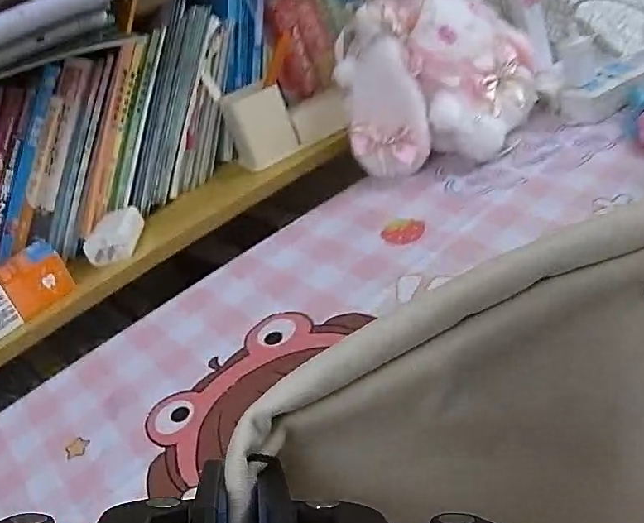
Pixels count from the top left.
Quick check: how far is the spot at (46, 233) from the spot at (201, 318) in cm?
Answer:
18.3 centimeters
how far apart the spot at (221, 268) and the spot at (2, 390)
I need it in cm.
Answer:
22.6 centimeters
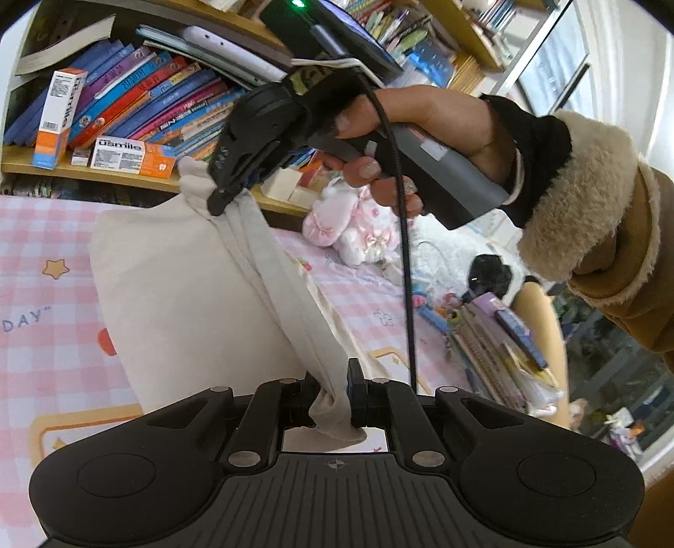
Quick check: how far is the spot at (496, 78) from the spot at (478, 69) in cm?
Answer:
5.7 centimeters
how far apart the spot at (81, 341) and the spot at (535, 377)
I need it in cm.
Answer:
66.6 centimeters
